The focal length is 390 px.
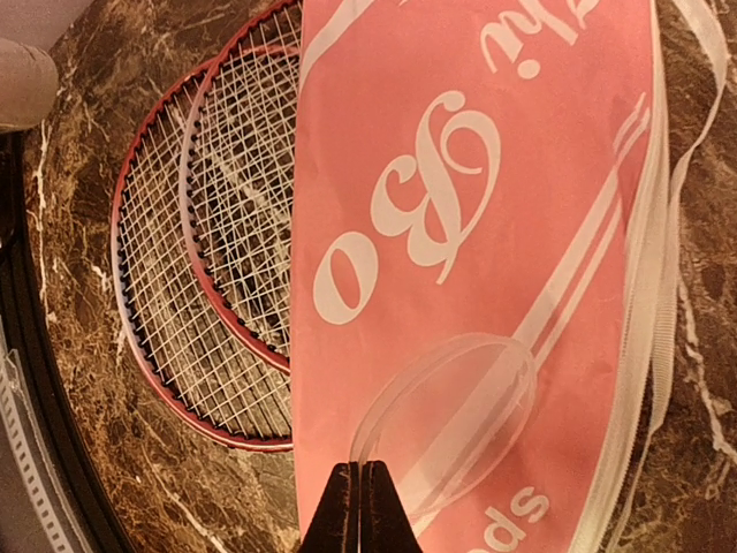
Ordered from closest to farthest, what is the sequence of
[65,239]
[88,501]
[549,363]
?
[549,363] → [88,501] → [65,239]

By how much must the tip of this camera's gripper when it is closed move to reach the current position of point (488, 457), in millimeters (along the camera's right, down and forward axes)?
(45, 11, 30)

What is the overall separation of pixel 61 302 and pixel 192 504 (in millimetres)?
179

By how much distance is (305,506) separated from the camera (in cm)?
14.0

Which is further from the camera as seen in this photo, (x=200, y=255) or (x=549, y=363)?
(x=200, y=255)

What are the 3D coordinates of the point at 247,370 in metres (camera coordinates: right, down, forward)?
(-0.054, 0.045, 0.185)

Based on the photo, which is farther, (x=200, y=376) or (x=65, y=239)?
(x=65, y=239)

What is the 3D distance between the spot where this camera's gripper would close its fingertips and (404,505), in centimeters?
4.6

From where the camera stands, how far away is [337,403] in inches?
5.72

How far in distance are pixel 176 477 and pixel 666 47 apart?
0.375 metres

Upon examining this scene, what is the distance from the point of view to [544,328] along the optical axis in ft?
0.425

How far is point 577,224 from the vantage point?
0.433ft

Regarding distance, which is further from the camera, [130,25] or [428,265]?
[130,25]

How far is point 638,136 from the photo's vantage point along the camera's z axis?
0.137 metres

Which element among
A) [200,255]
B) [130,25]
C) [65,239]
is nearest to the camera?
[200,255]

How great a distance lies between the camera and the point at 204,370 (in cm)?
19.3

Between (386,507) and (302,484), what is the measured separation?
0.280 ft

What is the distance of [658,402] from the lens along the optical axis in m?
0.132

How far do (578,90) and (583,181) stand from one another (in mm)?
48

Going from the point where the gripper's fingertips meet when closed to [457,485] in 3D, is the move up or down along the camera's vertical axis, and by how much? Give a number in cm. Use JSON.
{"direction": "down", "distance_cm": 2.1}

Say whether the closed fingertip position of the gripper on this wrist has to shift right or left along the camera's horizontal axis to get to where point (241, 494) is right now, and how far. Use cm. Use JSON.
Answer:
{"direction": "left", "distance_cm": 6.2}

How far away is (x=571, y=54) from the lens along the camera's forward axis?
14.9cm

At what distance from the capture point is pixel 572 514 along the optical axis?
0.111 m

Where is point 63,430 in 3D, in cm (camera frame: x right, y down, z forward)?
(-22.2, 11.5, 22.5)

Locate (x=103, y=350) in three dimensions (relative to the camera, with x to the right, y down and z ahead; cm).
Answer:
(-16.8, 4.8, 22.1)

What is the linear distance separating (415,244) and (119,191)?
0.205m

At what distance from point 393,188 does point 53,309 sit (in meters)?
0.273
